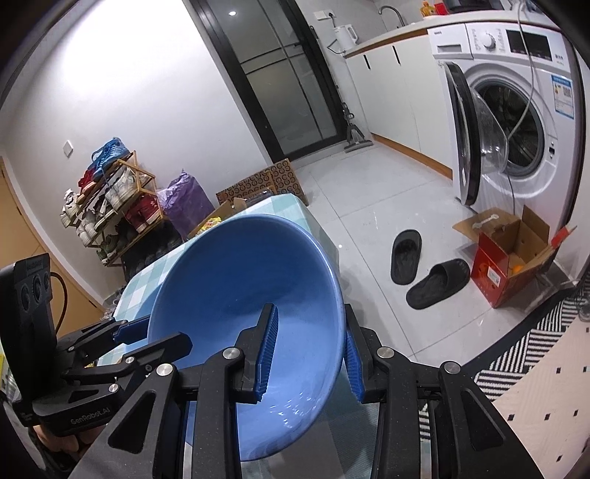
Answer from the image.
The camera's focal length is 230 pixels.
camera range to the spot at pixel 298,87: 151.2 centimetres.
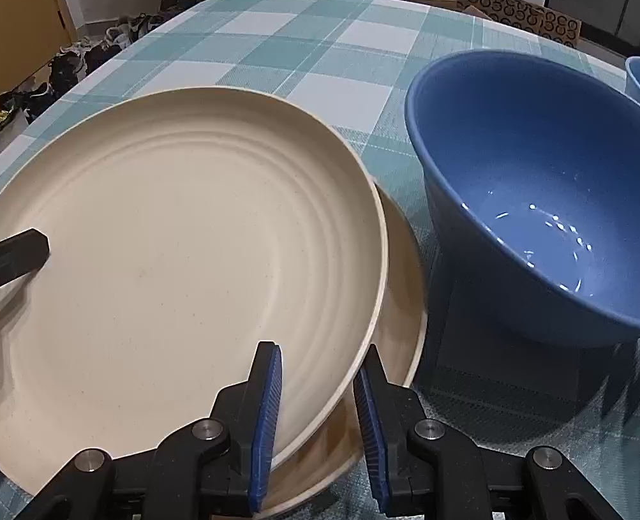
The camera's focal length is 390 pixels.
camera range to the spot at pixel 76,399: 13.0 centimetres.
